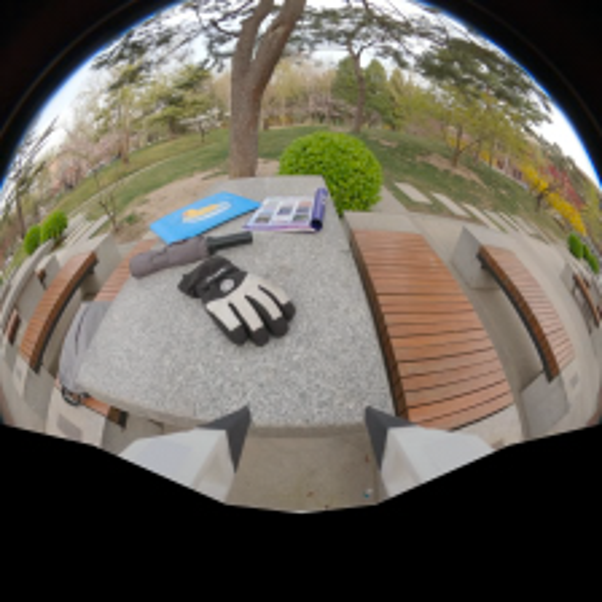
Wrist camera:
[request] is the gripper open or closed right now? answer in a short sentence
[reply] the gripper is open, with its two fingers apart.
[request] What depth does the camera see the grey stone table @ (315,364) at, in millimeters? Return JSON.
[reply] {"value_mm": 336}
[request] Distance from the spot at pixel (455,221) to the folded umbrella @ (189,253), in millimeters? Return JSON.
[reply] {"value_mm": 3391}
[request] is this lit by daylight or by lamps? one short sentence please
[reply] it's lit by natural daylight outdoors.
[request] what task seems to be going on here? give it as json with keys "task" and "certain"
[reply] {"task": "probably picking up or tidying items on an outdoor table, like the glove", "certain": false}
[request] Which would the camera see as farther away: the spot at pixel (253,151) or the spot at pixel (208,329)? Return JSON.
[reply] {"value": "spot at pixel (253,151)"}
